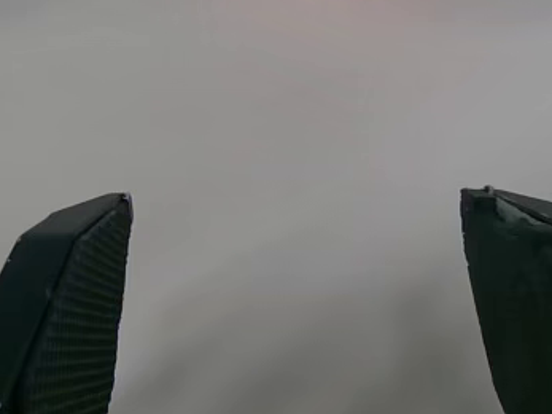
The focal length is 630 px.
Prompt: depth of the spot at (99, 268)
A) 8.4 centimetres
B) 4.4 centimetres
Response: A) 8.4 centimetres

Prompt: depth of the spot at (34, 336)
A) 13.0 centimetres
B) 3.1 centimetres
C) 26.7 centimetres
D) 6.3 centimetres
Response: D) 6.3 centimetres

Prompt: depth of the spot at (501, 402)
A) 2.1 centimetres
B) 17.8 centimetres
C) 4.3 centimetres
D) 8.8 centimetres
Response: D) 8.8 centimetres

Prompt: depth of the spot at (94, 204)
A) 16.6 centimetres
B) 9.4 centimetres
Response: B) 9.4 centimetres

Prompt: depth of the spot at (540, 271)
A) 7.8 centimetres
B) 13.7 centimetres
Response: A) 7.8 centimetres

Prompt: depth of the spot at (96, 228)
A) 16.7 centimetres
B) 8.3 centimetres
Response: B) 8.3 centimetres

